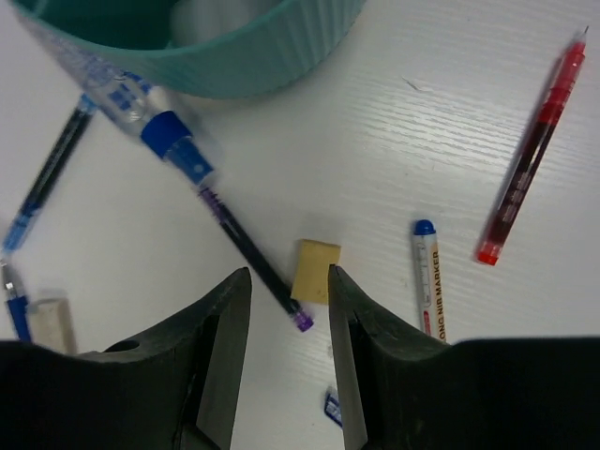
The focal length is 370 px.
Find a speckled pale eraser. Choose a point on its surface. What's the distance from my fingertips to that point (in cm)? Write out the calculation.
Where the fingertips would meet: at (288, 275), depth ≈ 14.9 cm
Speckled pale eraser: at (317, 255), depth ≈ 19.8 cm
Ahead = object depth - fingertip depth = 19.8 - 14.9 = 4.9 cm
Right of the fingertips ≈ 1.3 cm
Down from the fingertips ≈ -0.4 cm
Straight-line distance = √(ahead² + right² + down²) = √(4.9² + 1.3² + (-0.4)²) = 5.1 cm
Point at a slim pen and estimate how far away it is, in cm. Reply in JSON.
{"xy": [76, 126], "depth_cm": 21.1}
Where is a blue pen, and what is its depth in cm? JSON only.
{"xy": [17, 302], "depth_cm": 23.0}
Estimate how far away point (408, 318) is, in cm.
20.7
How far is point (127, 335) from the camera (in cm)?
22.9
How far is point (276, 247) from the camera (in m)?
0.211
